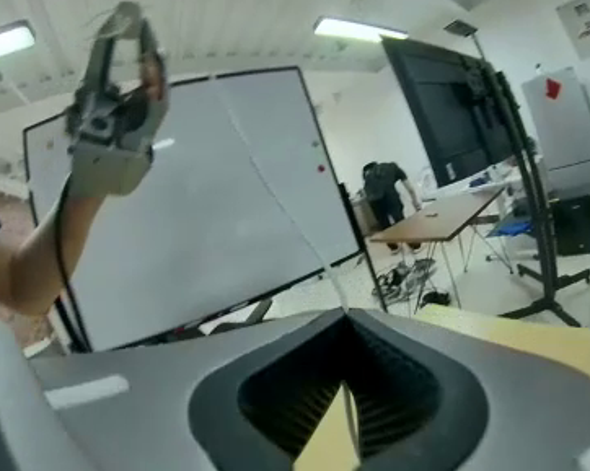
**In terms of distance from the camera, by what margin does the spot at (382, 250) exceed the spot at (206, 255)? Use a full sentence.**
The depth of the spot at (382, 250) minus the depth of the spot at (206, 255) comes out to 2.477m.

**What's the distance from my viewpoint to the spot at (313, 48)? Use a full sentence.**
In camera coordinates, the spot at (313, 48) has a depth of 2.495m.

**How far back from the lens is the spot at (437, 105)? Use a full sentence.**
The spot at (437, 105) has a depth from the camera of 0.789m.

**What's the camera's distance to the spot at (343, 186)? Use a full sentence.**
The range from the camera to the spot at (343, 186) is 1.016m.

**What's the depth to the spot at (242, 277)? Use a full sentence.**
The spot at (242, 277) sits 0.927m from the camera.

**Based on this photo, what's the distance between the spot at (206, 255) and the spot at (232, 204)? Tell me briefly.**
Straight-line distance, the spot at (206, 255) to the spot at (232, 204): 0.201m.

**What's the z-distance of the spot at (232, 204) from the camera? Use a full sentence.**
Seen from the camera, the spot at (232, 204) lies at a depth of 0.906m.

